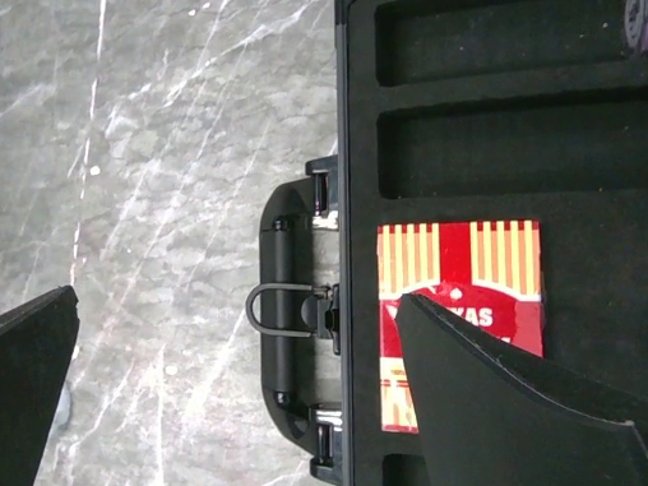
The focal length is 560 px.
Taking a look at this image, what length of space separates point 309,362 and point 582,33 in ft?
0.69

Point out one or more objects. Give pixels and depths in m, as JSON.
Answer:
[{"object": "red card box", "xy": [457, 273], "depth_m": 0.242}]

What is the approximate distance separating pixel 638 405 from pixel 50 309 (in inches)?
4.57

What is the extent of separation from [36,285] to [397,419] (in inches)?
10.61

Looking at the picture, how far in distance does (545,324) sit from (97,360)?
274 mm

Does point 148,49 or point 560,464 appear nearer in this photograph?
point 560,464

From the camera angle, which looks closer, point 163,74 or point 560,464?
point 560,464

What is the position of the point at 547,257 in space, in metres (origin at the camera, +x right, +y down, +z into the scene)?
(0.091, 0.006, 0.242)

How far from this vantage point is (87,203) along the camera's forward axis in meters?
0.36

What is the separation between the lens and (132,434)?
0.35 meters

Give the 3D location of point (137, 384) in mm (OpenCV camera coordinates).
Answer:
(-122, 93, 351)

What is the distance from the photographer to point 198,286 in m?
0.34

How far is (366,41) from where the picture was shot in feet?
0.86

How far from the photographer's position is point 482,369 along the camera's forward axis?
0.10 metres

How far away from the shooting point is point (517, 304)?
236 millimetres

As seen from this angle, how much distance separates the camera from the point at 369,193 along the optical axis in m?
0.26

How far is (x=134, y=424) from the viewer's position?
351 mm

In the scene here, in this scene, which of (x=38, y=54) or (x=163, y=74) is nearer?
(x=163, y=74)
